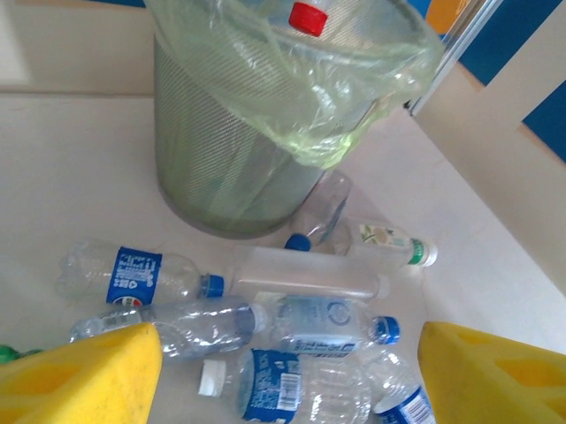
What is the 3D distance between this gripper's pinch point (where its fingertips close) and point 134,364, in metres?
0.039

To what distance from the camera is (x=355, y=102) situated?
0.858ft

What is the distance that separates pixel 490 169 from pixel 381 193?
33.0 cm

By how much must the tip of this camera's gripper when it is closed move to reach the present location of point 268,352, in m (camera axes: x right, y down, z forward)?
(-0.016, 0.099, 0.235)

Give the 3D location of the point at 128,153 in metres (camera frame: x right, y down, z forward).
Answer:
(-0.219, -0.082, 0.490)

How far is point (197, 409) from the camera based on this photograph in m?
0.328

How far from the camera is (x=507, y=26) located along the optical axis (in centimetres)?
70.0

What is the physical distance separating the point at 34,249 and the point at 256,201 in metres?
0.243

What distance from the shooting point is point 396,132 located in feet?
2.505

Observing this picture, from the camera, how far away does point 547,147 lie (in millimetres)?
668

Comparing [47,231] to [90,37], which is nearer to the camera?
[47,231]

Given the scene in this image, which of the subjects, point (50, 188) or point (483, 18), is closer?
point (50, 188)

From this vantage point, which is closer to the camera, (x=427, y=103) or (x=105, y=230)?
(x=105, y=230)

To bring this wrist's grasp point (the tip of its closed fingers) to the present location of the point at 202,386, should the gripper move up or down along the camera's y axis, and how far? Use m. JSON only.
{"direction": "down", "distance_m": 0.121}

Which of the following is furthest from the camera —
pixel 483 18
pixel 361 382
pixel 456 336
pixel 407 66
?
pixel 483 18

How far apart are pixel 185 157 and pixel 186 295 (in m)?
0.144

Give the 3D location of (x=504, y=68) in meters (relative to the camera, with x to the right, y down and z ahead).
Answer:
(0.460, -0.298, 0.716)

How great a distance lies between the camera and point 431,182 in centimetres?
68.8

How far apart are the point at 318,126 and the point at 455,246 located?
0.421 metres

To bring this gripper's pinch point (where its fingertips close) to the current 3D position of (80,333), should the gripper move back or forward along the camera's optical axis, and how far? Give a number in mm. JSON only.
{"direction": "forward", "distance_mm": 170}

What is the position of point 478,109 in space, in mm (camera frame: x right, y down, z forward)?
(438, -230, 774)

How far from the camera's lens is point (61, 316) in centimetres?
33.8

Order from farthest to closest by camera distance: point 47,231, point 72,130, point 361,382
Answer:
point 72,130, point 47,231, point 361,382

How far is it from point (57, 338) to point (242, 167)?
240mm

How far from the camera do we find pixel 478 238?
2.063 feet

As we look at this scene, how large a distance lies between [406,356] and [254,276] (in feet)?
0.731

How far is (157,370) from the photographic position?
9.4 centimetres
